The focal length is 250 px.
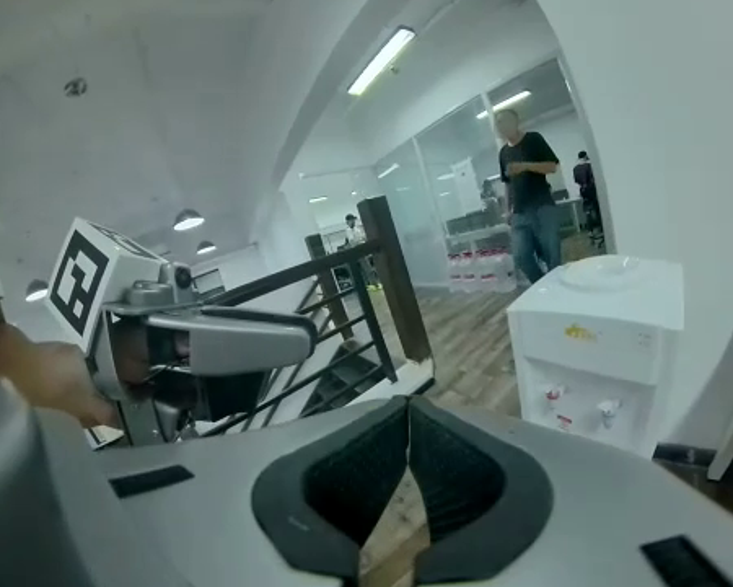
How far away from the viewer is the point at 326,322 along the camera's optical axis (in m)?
2.861

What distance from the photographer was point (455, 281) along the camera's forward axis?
332.5 cm

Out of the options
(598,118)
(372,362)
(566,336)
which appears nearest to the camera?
(566,336)

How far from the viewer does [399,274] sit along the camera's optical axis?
157.0 cm

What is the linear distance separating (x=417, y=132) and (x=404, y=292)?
2749mm

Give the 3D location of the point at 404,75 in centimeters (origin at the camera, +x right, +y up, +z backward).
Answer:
(43.2, 309.1, -275.7)

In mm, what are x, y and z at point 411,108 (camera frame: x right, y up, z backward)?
(557, 2638, -2945)

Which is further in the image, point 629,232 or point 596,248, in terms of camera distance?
point 596,248

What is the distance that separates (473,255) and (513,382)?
2076 millimetres

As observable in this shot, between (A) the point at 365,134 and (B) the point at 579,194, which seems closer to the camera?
(B) the point at 579,194

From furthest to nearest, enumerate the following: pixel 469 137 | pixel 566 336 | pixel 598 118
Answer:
pixel 469 137, pixel 598 118, pixel 566 336

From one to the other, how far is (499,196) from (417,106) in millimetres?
1731

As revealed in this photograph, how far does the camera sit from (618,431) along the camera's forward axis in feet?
0.943

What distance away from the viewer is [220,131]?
326.9 cm

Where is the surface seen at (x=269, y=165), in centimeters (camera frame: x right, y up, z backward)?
(-118.6, 149.0, -268.3)

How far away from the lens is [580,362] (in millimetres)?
308

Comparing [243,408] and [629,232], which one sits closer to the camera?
[243,408]

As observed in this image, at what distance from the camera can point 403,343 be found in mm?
1745

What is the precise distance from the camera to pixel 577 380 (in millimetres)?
353

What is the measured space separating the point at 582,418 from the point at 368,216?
1.423 m

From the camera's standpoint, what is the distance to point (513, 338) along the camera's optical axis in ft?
1.411

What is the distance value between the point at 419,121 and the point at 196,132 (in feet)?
11.006

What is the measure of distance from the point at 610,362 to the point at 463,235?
3216mm
